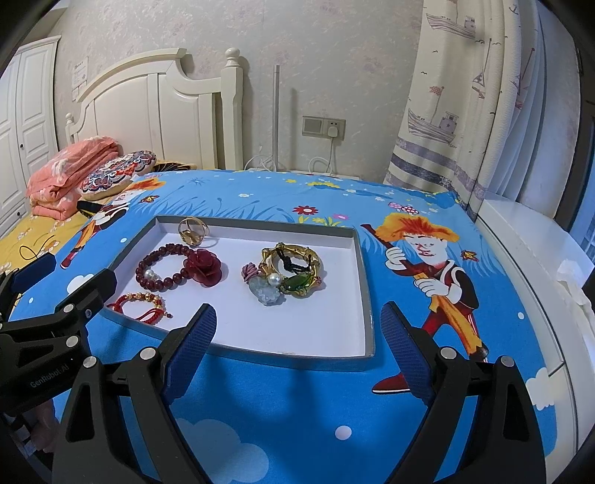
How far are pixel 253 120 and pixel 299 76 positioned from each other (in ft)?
0.895

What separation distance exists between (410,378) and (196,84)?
1.115 m

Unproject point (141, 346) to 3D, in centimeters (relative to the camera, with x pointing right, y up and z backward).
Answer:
(-15.4, -9.8, -16.9)

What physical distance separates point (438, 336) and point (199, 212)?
39.3cm

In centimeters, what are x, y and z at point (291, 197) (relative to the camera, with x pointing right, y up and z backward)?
(-1.4, 8.9, -41.5)

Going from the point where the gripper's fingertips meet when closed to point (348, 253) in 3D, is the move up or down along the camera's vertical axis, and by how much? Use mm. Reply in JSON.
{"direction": "up", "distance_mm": 27}

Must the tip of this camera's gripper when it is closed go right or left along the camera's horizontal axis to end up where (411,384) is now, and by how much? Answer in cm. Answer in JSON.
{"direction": "right", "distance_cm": 4.0}

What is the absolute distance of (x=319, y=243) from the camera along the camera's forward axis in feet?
0.957

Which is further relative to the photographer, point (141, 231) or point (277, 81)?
point (277, 81)

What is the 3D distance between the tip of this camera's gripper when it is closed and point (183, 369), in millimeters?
76

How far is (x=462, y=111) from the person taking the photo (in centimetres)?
43.6

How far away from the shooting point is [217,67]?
2.379ft

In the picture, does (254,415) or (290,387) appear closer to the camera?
(254,415)

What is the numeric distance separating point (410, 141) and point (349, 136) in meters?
0.336

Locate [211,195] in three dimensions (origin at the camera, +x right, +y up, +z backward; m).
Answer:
(-0.170, 0.099, -0.418)

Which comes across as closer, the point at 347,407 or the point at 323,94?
the point at 347,407

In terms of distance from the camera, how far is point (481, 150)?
329mm

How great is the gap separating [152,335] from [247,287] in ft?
0.375

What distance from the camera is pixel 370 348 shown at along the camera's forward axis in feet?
0.514

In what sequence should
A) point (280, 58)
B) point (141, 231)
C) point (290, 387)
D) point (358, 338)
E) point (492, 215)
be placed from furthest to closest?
point (280, 58) → point (492, 215) → point (141, 231) → point (358, 338) → point (290, 387)

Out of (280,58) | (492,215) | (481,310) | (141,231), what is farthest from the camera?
(280,58)

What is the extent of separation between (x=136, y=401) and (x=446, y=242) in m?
0.413

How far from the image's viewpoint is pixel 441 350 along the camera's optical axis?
6.3 centimetres

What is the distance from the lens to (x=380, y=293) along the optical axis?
242 millimetres

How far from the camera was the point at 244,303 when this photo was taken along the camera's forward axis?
0.223 metres

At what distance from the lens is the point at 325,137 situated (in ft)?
2.866

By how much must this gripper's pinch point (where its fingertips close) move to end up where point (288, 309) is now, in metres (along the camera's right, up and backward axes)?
(-0.011, -0.026, -0.090)
